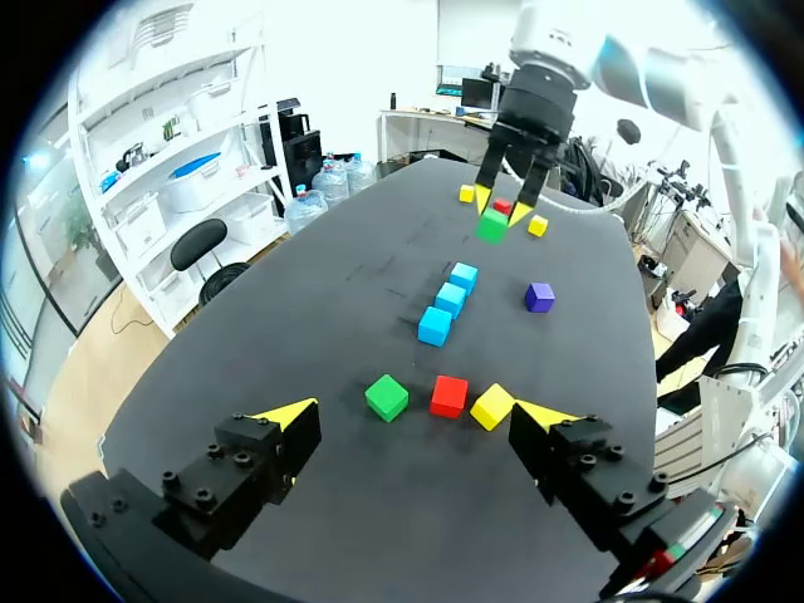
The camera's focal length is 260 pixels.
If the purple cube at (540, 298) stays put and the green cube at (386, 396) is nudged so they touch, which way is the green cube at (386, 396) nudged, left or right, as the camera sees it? right
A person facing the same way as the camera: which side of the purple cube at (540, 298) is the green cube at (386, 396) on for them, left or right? left
